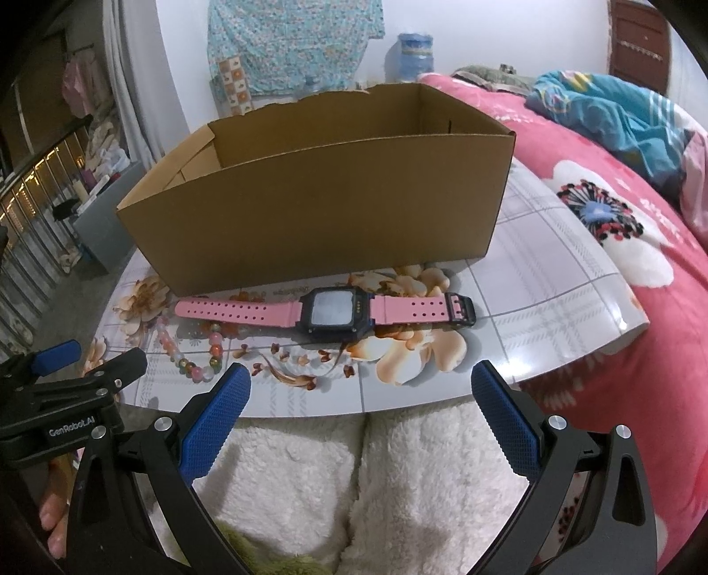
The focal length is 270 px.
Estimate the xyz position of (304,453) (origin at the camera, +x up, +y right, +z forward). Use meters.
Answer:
(-0.103, -0.037, 0.147)

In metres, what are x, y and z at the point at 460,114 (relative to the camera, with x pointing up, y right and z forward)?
(0.164, 0.091, 0.203)

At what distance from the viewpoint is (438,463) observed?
0.444 feet

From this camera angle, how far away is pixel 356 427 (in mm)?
155

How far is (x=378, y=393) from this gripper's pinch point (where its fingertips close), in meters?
0.050

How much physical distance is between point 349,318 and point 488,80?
2.717ft

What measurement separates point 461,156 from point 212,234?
7.14 inches

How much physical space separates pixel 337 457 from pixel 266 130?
35.5cm

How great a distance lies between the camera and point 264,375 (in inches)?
7.21

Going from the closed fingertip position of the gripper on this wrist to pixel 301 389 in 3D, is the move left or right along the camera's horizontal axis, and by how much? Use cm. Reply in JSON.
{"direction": "left", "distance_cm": 4.3}

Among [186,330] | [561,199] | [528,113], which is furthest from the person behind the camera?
[528,113]

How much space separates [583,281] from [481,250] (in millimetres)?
103

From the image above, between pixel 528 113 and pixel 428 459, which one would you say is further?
pixel 528 113

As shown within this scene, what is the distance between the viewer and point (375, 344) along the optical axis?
0.621 ft

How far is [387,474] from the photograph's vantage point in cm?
13.5

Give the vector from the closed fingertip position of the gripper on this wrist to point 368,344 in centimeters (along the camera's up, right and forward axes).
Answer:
(-0.1, 0.3, 6.1)

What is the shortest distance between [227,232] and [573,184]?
39.3cm

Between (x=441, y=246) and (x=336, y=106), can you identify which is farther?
(x=336, y=106)

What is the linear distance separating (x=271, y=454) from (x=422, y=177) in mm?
205

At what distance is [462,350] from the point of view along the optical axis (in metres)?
0.179

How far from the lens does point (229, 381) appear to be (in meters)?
0.089

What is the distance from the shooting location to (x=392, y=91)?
0.891 ft

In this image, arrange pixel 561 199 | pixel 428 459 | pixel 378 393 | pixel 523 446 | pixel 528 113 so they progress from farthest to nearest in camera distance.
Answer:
pixel 528 113
pixel 561 199
pixel 378 393
pixel 428 459
pixel 523 446

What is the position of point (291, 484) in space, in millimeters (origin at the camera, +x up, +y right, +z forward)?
(-121, -45, 134)

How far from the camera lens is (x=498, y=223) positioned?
0.251m

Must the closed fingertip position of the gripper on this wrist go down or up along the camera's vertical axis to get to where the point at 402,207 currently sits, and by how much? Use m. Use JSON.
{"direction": "up", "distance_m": 0.094}
